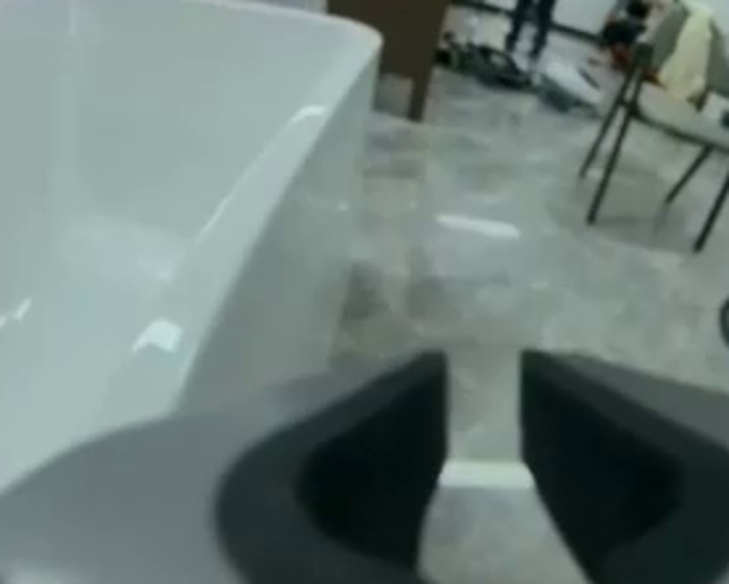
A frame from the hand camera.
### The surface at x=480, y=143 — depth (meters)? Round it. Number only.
1.5

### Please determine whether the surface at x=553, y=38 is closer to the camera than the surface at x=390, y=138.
no

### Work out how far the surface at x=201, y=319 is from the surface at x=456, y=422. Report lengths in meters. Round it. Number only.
0.7

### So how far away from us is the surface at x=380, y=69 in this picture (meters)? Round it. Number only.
1.4

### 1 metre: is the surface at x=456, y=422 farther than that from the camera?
no

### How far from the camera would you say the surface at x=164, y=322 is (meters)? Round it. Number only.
0.2

